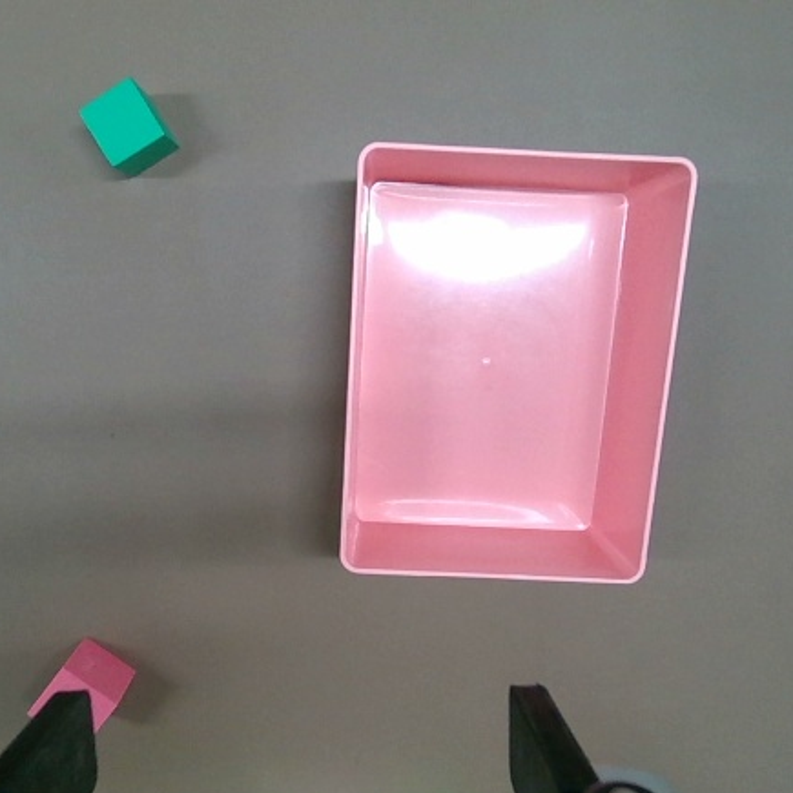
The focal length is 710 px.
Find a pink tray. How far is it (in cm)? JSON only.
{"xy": [516, 274], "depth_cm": 60.6}
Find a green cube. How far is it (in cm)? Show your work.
Pixel: (132, 135)
Opposite edges: (99, 147), (156, 111)
Span in pixels = √((156 - 99)² + (147 - 111)²) = 67 px
Actual span ≈ 5.2 cm
Depth = focal length · actual span / span in pixels = 710 · 5.2 / 67 = 55.1 cm
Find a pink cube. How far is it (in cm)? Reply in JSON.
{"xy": [95, 673], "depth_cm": 62.5}
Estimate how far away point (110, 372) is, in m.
0.626
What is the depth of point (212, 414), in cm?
63.3
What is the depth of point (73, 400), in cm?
63.1
